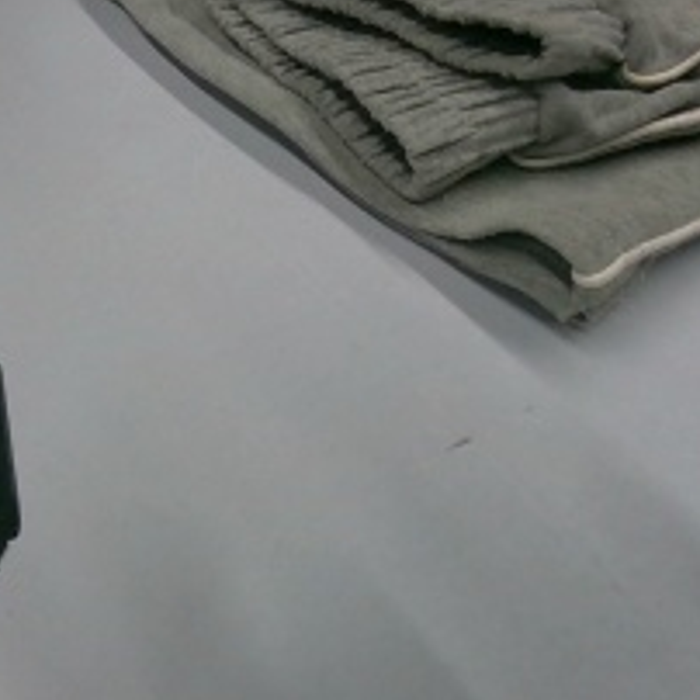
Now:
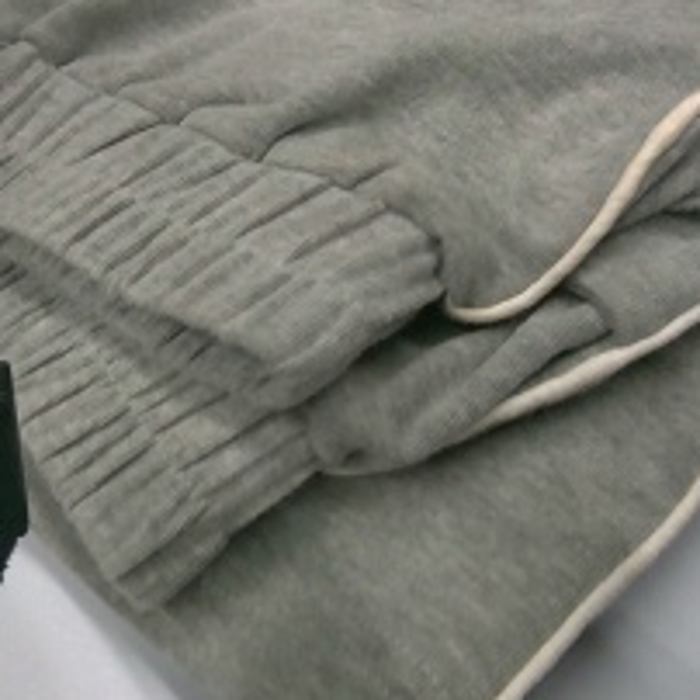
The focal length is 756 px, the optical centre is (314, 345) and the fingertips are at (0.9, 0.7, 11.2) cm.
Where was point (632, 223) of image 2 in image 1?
out of view
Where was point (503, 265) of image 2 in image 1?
[661, 54]
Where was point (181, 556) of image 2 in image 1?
[454, 156]
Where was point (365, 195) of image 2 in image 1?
[581, 0]
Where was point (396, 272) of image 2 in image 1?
[606, 31]
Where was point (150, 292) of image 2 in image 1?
[458, 8]
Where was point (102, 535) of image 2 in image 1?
[411, 130]
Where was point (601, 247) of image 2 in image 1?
out of view
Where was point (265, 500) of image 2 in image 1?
[504, 143]
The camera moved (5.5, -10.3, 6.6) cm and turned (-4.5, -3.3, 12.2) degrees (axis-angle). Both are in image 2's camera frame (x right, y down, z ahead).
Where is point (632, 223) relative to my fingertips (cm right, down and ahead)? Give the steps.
Match in image 1: out of view, so can't triangulate
Estimated depth ≈ 12.8 cm
Right of the camera = (x − centre x) × depth ÷ focal length = (632 − 314) × 12.8 ÷ 756 = 5.4 cm
Down from the camera = (y − centre y) × depth ÷ focal length = (223 − 345) × 12.8 ÷ 756 = -2.1 cm
From the fingertips = (right, down, depth) − fingertips = (5.4, -2.1, 12.8) − (0.9, 0.7, 11.2) = (4.5, -2.8, 1.6) cm
If I closed now, would that point be between the fingertips? no
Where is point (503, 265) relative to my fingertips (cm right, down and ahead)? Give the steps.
Match in image 1: (661, 54)
Lens distortion: small
With the camera's turn undone = (661, 54) rotated by (4.5, 3.3, -12.2) degrees = (648, -102)
Parallax in y = -102 − 265 = -367 px
Pixels from centre = -102 − 345 = -447 px
Depth = (focal length × move down − pixels from centre × move ahead) ÷ parallax = (756 × (-10.3) − (-447) × 6.6) ÷ (-367) = (-7786.8 − (-2950.2)) ÷ (-367) = -4836.6 ÷ (-367) = 13.2 cm
Right of the camera = (x − centre x) × depth ÷ focal length = (503 − 314) × 13.2 ÷ 756 = 3.3 cm
Down from the camera = (y − centre y) × depth ÷ focal length = (265 − 345) × 13.2 ÷ 756 = -1.4 cm
From the fingertips = (right, down, depth) − fingertips = (3.3, -1.4, 13.2) − (0.9, 0.7, 11.2) = (2.4, -2.1, 2.0) cm
If I closed now, would that point be between the fingertips? no
